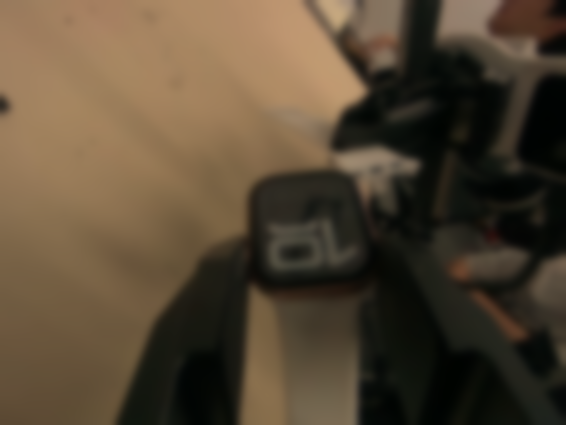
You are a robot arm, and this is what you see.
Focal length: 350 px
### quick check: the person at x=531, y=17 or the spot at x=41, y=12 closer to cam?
the spot at x=41, y=12

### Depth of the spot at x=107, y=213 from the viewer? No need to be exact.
15 cm

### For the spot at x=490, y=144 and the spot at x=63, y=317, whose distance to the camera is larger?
the spot at x=490, y=144

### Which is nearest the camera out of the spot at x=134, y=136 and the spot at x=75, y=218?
the spot at x=75, y=218

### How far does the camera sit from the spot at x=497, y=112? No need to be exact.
15 cm

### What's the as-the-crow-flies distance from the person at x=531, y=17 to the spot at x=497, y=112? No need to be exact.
104 cm

